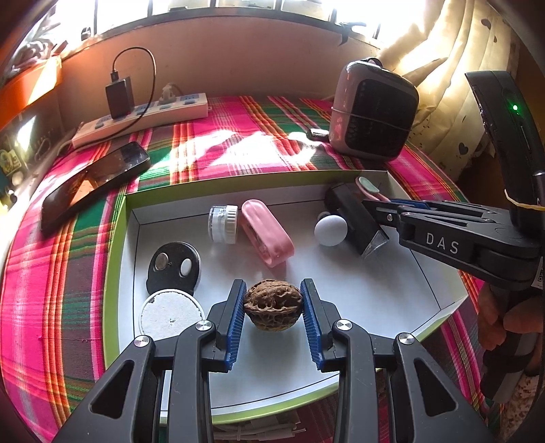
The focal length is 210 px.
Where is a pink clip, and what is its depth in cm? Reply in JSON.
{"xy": [269, 239], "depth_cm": 13.4}
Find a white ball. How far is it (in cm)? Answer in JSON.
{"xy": [332, 229], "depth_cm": 15.1}
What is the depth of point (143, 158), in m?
0.195
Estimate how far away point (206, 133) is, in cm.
25.7
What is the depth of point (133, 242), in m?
0.134
